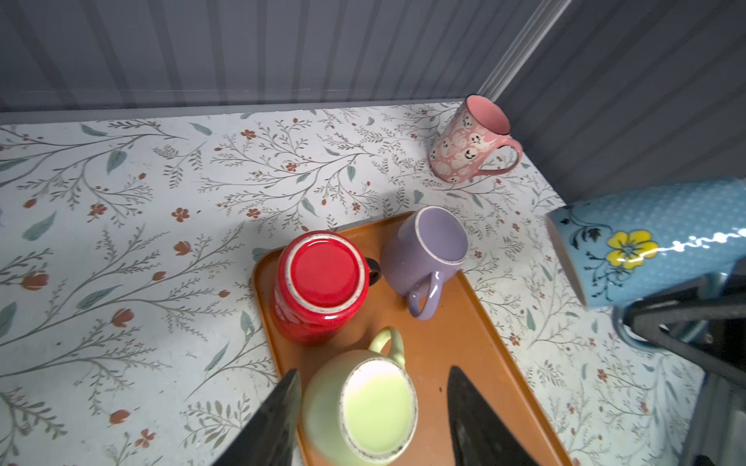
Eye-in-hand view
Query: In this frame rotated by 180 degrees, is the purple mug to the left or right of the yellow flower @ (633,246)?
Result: right
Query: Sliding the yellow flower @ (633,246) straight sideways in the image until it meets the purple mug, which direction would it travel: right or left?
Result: left
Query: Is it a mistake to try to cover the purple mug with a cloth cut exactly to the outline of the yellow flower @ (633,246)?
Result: yes
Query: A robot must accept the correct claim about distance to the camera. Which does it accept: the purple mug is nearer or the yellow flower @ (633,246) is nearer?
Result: the yellow flower is nearer
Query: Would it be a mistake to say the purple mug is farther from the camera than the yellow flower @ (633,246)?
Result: no
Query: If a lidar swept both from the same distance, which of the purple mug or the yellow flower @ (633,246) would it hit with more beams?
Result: the purple mug
